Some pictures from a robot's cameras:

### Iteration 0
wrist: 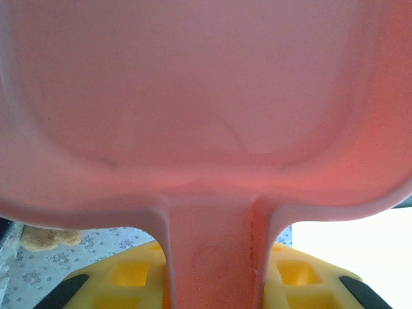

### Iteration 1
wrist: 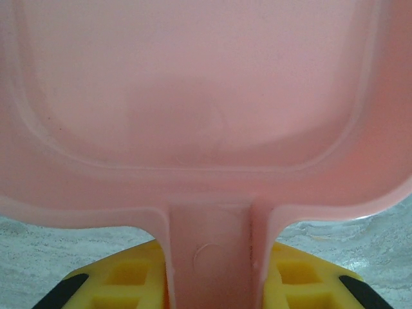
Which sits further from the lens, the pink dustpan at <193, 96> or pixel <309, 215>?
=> The pink dustpan at <193, 96>
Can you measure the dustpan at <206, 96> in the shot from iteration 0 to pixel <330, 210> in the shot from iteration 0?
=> Around 53 millimeters
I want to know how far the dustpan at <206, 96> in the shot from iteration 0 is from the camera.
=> Around 89 millimeters
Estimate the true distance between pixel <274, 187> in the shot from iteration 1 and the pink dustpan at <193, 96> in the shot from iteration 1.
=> Around 41 millimeters
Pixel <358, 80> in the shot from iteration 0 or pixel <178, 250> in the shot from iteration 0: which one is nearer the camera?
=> Pixel <178, 250> in the shot from iteration 0
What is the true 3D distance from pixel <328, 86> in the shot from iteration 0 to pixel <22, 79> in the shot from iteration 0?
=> Around 105 millimeters
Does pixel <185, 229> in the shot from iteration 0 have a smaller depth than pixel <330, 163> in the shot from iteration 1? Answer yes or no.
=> Yes
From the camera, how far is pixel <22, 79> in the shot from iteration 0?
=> Around 81 millimeters
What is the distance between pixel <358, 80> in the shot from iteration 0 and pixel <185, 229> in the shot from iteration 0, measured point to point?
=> Around 81 millimeters
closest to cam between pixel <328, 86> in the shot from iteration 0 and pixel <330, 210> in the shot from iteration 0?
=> Pixel <330, 210> in the shot from iteration 0
